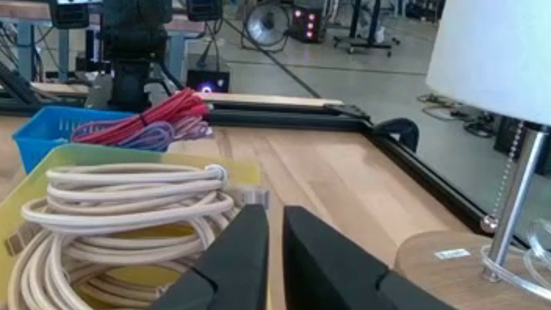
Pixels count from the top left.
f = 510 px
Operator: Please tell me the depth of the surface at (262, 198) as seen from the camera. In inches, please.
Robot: 14.5 inches
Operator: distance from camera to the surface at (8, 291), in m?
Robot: 0.293 meters
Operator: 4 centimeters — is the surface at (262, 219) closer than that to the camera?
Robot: no
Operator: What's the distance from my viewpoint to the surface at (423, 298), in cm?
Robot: 6.9 centimeters
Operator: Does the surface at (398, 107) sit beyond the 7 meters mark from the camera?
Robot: no
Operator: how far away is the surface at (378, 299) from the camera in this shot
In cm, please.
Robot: 6.8 centimeters
